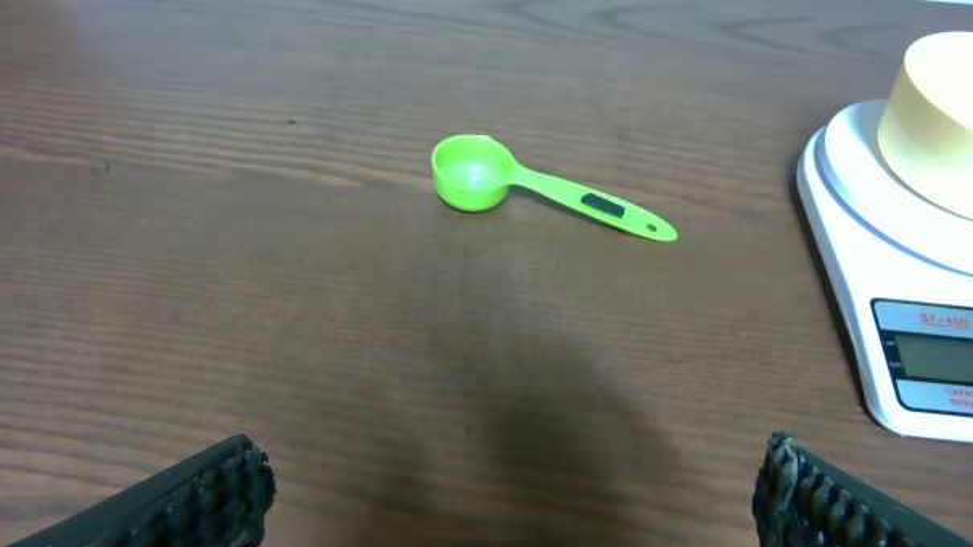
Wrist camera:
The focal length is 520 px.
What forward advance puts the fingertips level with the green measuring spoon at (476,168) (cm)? 21.7
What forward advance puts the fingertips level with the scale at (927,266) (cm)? 16.8
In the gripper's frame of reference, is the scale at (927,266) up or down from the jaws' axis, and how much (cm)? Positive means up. -3.1
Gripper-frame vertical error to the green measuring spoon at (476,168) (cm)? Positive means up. 0.5
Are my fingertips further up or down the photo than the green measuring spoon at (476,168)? down
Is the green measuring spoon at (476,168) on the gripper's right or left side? left
